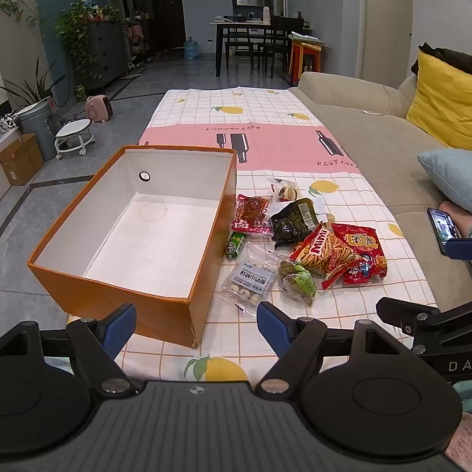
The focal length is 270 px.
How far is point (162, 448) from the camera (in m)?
0.041
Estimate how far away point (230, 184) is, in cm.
38.3
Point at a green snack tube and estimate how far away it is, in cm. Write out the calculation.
Location: (236, 243)
Opposite edges: (230, 259), (239, 232)
Apparent span = √((239 - 230)² + (259 - 232)²) = 28 px
True span ≈ 4.6 cm
Distance from the camera = focal length · true span / apparent span = 270 · 4.6 / 28 = 44.4 cm
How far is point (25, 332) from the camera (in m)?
0.078
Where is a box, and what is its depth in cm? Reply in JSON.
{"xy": [20, 159], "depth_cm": 136.3}
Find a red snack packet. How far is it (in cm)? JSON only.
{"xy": [361, 238], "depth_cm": 39.2}
